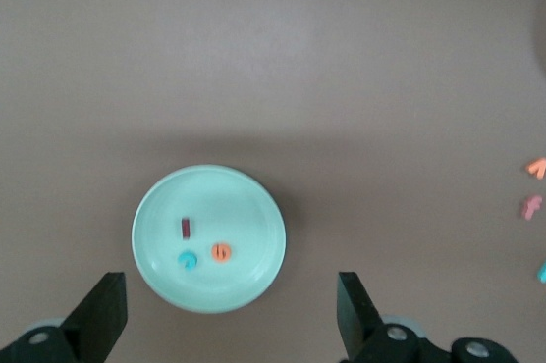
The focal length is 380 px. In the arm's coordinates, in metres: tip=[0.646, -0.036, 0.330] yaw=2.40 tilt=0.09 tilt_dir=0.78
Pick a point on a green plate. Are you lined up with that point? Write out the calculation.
Green plate: at (234, 192)
Where the gripper would land: (249, 140)
Gap right in the picture ≈ -0.021 m
Gap up in the picture ≈ -0.067 m
Picture right, in the arm's axes = (cos(yaw), sin(yaw)) = (cos(2.40), sin(2.40)) = (-0.737, 0.675)
Picture up, in the arm's axes = (-sin(yaw), cos(yaw)) = (-0.675, -0.737)
Move = gap right × picture right + gap up × picture up = -0.021 × (-0.737, 0.675) + (-0.067) × (-0.675, -0.737) = (0.061, 0.035) m
New position = tip + move = (0.646, -0.036) + (0.061, 0.035) = (0.707, -0.001) m
Length of the move = √(0.061² + 0.035²) = 0.070 m
Lined up (within 0.02 m)? 0.070 ≥ 0.02, so no
